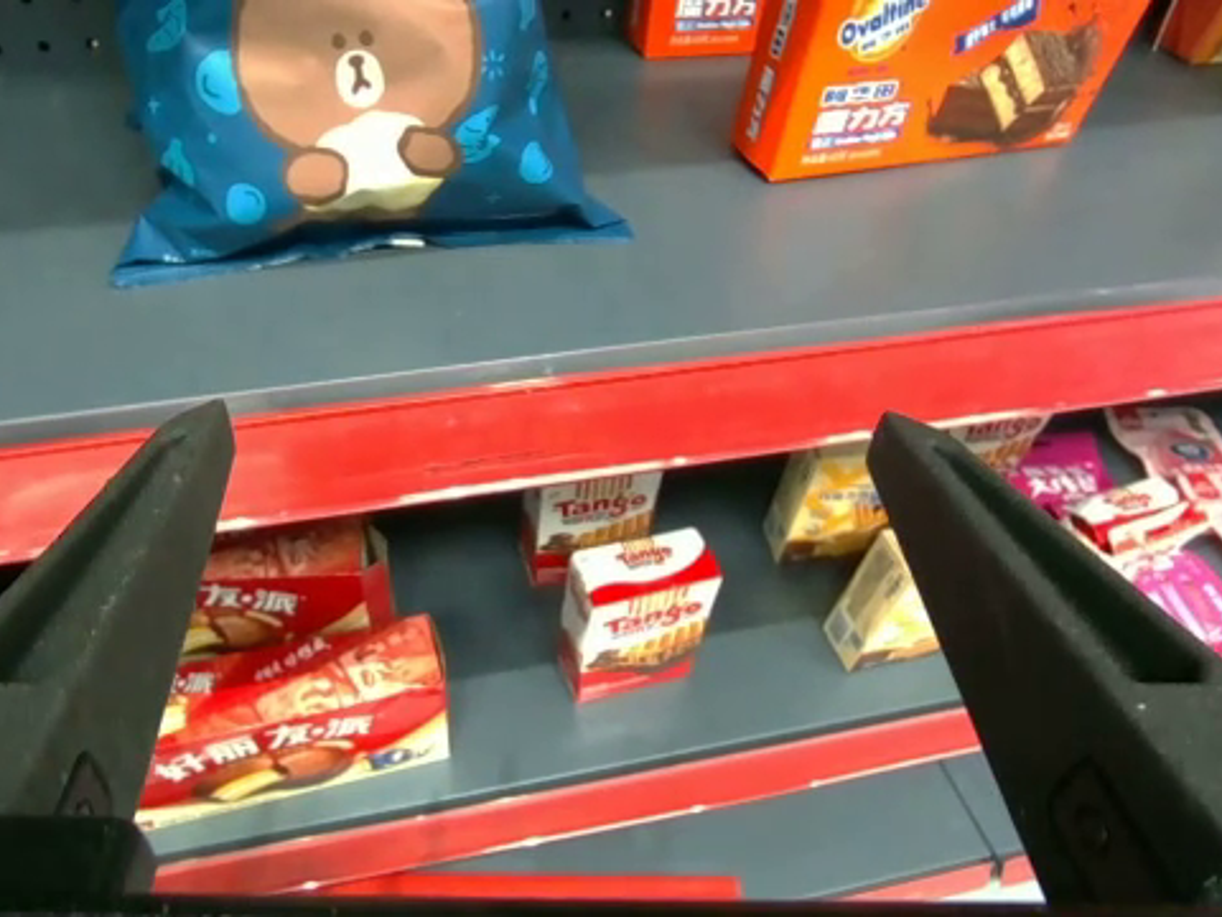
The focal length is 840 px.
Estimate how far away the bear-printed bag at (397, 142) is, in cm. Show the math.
Physical size ≈ 16.8 cm
Opposite edges: (151, 142), (571, 142)
Apparent size = 571 - 151 = 420 px
Distance from the camera = focal length × physical size / apparent size = 840 × 16.8 / 420 = 33.6 cm
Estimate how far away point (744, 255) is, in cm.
37.0
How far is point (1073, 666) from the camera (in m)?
0.08
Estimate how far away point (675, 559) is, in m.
0.60
